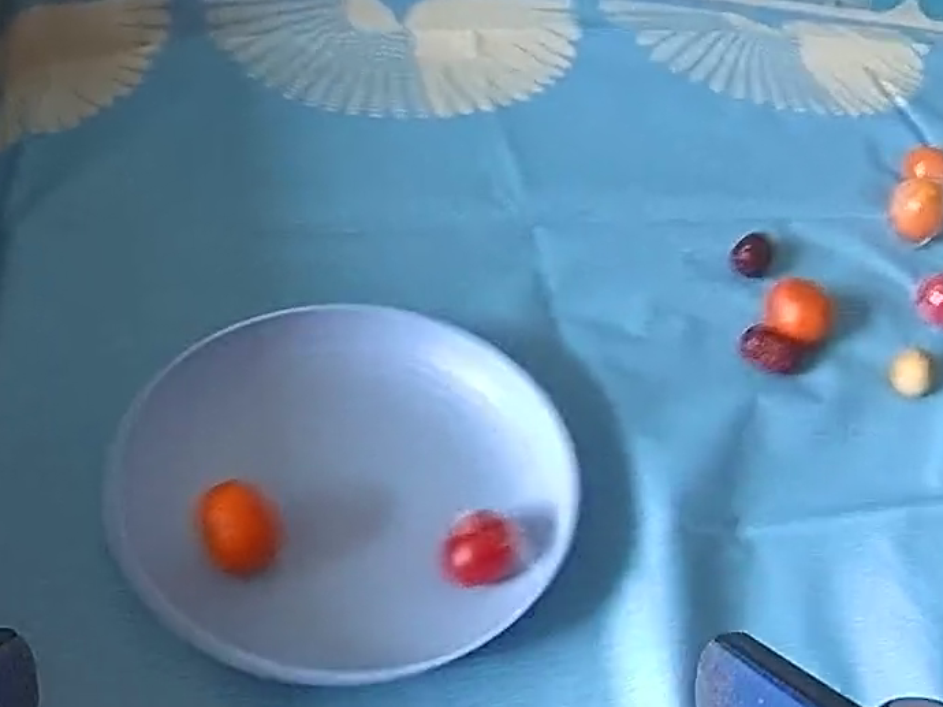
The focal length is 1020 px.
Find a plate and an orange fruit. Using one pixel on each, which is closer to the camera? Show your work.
Plate: at (186, 425), depth ≈ 43.4 cm
Orange fruit: at (237, 524), depth ≈ 38.4 cm
Compare the depths: 38.4 < 43.4
Closer: orange fruit
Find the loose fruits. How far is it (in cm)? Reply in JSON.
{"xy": [797, 309], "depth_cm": 48.1}
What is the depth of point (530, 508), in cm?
41.4
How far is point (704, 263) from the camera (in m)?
0.533
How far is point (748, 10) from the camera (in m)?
0.708
